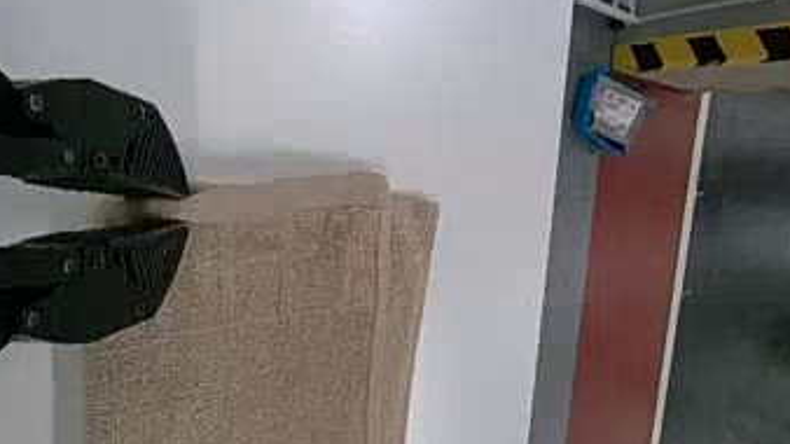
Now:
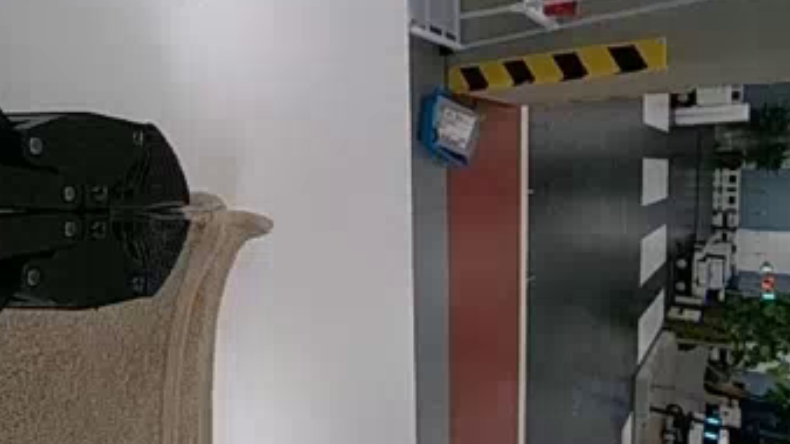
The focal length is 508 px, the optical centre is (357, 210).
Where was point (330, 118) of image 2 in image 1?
[466, 62]
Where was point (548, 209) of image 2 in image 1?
[721, 215]
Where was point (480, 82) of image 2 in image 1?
[653, 62]
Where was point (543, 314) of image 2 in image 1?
[697, 334]
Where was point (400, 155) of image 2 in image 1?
[549, 118]
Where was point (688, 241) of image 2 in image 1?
out of view
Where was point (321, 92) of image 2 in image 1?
[457, 29]
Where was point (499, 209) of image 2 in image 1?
[657, 208]
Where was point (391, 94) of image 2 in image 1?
[546, 42]
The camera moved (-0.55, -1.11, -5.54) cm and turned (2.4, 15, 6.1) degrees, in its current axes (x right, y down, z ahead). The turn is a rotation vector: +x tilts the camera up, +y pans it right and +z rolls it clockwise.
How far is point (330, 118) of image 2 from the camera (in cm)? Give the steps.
In image 1: (466, 62)
Lens distortion: small
Corrected for the turn = (466, 62) rotated by (-2.4, -15, -6.1) degrees = (316, 84)
Shift in y = 84 − 118 = -34 px
Pixels from centre = 84 − 210 = -126 px
Depth = (focal length × move down − pixels from centre × move ahead) ÷ shift = (508 × (-1.11) − (-126) × (-5.54)) ÷ (-34) = (-563.88 − 698.04) ÷ (-34) = -1261.92 ÷ (-34) = 37.1 cm
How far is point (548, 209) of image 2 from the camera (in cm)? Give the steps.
In image 1: (721, 215)
Lens distortion: small
Corrected for the turn = (721, 215) rotated by (-2.4, -15, -6.1) degrees = (548, 207)
Shift in y = 207 − 209 = -2 px, too small to triangulate
Depth by eye ≈ 319.8 cm
